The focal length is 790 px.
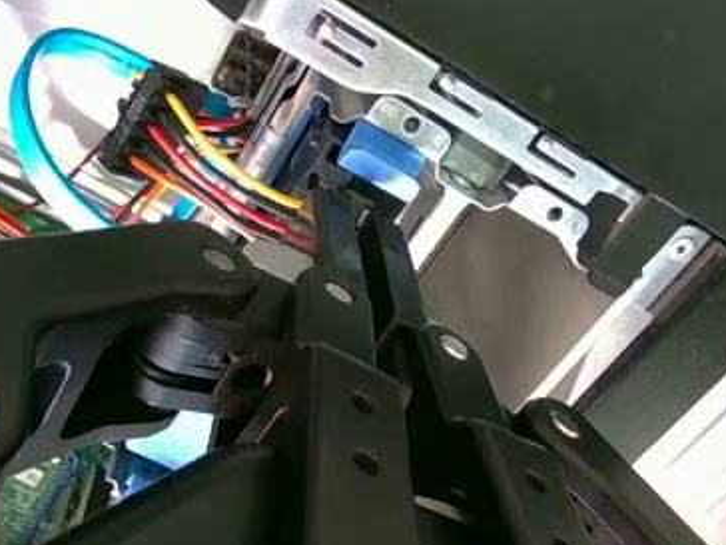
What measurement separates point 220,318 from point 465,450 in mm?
38

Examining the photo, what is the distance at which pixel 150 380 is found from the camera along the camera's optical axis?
10.9cm

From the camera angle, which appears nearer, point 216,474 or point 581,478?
point 216,474

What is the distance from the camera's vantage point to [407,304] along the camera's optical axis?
140 millimetres

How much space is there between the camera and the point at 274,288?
12.0cm

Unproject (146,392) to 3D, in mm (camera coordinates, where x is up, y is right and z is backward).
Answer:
(-17, -31, -110)

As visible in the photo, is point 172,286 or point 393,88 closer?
point 172,286

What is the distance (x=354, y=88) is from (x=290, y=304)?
5.6 cm

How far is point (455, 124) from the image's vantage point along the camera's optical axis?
14.7 centimetres

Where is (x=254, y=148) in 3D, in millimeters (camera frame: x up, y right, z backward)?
(27, -24, -174)

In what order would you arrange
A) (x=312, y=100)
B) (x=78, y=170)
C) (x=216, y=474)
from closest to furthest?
(x=216, y=474)
(x=312, y=100)
(x=78, y=170)

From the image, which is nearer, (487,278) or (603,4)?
(603,4)

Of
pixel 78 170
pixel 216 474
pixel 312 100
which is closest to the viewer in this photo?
pixel 216 474

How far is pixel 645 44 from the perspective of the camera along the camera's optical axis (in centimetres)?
13.6

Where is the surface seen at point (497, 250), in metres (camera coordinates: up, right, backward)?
(0.008, 0.047, -0.283)

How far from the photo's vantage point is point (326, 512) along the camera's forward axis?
73mm

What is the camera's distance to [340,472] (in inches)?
3.13

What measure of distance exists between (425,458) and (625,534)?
0.090 ft

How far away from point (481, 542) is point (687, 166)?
0.087m

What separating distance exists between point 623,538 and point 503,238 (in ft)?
0.599

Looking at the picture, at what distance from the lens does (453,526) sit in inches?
3.60

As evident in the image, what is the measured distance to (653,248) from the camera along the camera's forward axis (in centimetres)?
16.0

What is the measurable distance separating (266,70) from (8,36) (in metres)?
0.108
